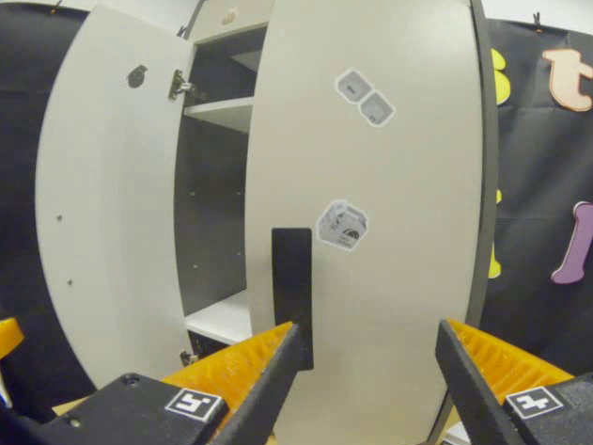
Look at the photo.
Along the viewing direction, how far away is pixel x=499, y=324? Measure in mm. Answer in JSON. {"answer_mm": 743}
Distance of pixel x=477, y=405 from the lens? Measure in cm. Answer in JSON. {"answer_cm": 7.1}
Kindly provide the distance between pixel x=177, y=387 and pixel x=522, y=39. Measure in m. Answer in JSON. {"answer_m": 1.229}
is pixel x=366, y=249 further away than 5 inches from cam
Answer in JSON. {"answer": true}
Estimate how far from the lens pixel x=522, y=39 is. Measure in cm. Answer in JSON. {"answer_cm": 62.2}
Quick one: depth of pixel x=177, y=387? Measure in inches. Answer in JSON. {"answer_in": 3.2}
